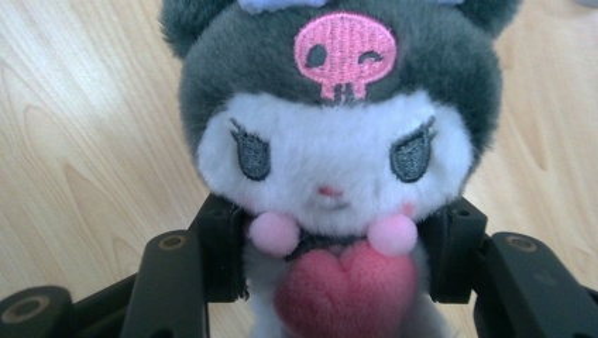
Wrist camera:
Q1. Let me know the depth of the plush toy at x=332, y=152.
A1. 63 millimetres

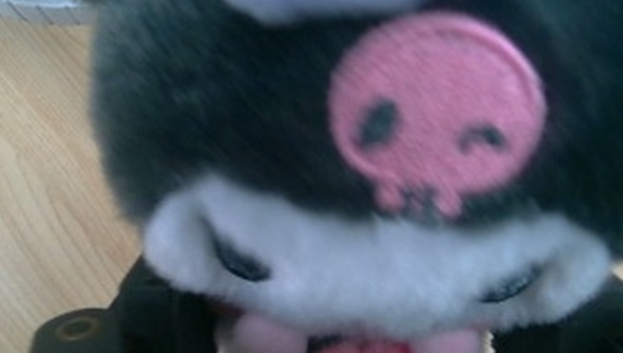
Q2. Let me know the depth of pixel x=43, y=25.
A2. 195 millimetres

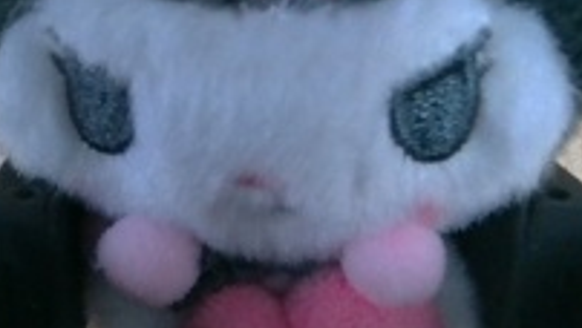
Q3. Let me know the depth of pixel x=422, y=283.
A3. 72 millimetres

